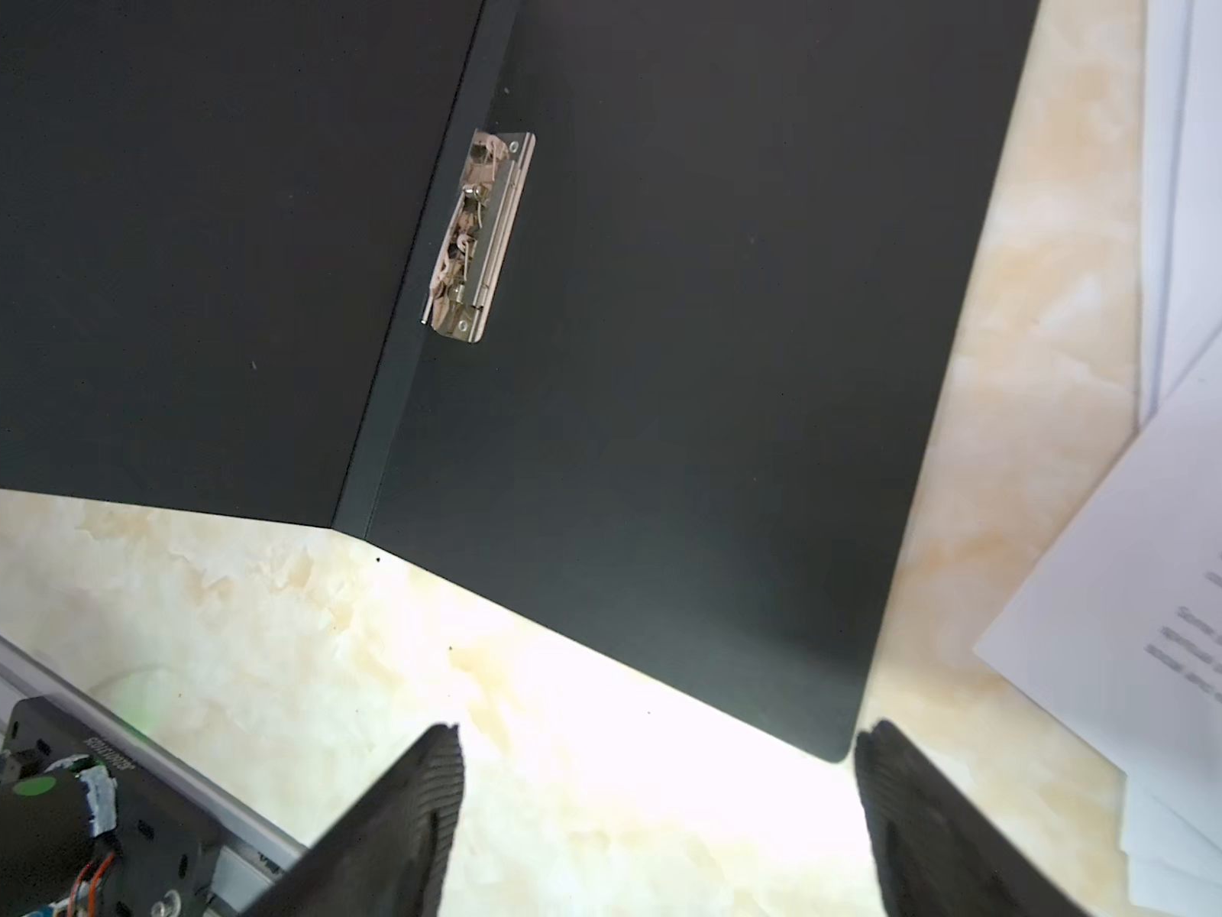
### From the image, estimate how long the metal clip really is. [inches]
Somewhere around 4 in.

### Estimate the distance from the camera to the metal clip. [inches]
10 in, roughly.

